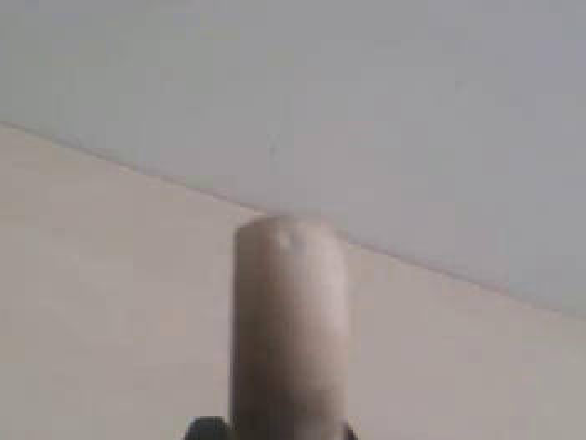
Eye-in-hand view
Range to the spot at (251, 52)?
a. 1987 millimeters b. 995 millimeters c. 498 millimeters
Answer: c
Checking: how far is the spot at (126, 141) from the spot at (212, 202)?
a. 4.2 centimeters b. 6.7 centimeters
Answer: b
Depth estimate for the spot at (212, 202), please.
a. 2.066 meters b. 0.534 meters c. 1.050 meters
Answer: b
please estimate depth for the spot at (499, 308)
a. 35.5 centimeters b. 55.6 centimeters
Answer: b
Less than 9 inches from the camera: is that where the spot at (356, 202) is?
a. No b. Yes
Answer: a
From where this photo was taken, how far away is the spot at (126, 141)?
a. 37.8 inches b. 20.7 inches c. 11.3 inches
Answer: b
